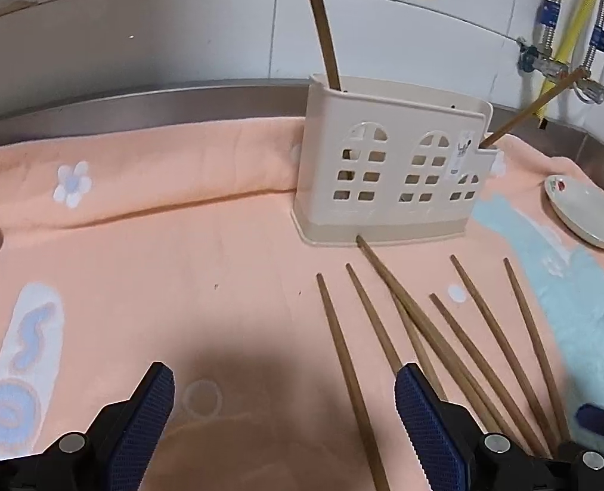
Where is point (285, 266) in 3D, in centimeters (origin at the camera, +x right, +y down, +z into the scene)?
(-1.3, 1.7, 30.7)

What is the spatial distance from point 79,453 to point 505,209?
52.1cm

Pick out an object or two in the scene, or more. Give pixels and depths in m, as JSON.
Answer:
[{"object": "small dish", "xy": [588, 219], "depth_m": 0.470}, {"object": "peach towel", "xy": [162, 258], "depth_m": 0.294}, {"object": "cream utensil holder", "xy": [392, 168], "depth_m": 0.296}]

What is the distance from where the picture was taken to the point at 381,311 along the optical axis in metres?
0.28

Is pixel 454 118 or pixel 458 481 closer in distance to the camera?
pixel 458 481

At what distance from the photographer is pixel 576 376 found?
245 mm

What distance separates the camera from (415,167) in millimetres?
299

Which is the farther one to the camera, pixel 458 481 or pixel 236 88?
pixel 236 88

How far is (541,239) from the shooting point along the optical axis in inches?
16.21

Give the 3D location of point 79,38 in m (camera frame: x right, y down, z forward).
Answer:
(-0.205, -0.201, 0.259)

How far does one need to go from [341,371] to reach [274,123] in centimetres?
24.5

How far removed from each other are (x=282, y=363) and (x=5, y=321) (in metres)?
0.23

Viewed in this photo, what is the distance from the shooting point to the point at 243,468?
6.85 inches

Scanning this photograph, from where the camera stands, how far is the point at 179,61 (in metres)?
0.32

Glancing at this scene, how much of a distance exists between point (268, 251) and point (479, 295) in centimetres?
19.6

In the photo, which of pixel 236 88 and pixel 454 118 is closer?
pixel 454 118

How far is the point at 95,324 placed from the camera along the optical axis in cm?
23.4

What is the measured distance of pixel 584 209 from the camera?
490mm
